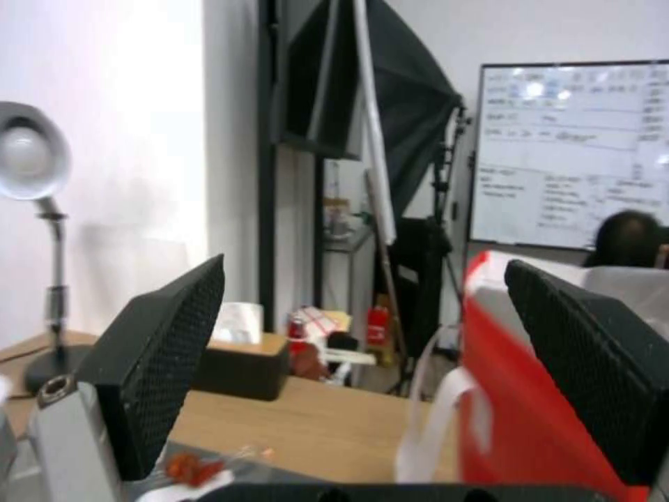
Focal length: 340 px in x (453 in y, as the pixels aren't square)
Find the distance between the point at column 170, row 109 and the camera. Use a full sentence.
=> In this image, the depth of the point at column 170, row 109 is roughly 758 millimetres.
Give the depth of the point at column 413, row 59 relative to the camera. Use a full sentence.
=> The point at column 413, row 59 sits 1214 millimetres from the camera.
What's the 3D distance the point at column 221, row 60 to the point at column 630, row 180? Use a full sentence.
=> The estimated distance from the point at column 630, row 180 to the point at column 221, row 60 is 2714 millimetres.
Report the point-to-point distance between the point at column 170, row 109 and the point at column 359, row 440. Use a full sentence.
=> In the real scene, the point at column 170, row 109 and the point at column 359, row 440 are separated by 668 millimetres, point to point.
If I'm looking through this camera, how far away is the point at column 359, row 440? Use a full sentence.
=> The image puts the point at column 359, row 440 at a depth of 609 millimetres.
